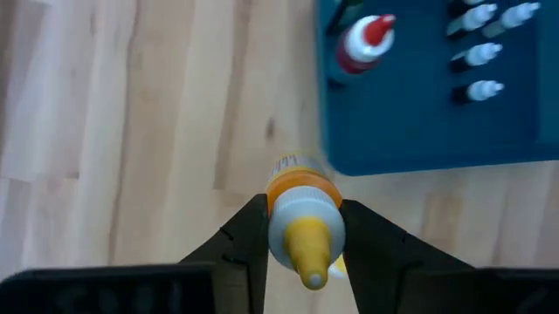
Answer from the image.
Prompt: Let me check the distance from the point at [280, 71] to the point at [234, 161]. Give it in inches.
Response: 4.0

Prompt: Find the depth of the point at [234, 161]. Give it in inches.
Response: 11.2

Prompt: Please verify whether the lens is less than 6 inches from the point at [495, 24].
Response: nope

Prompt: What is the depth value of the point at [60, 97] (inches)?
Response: 10.7

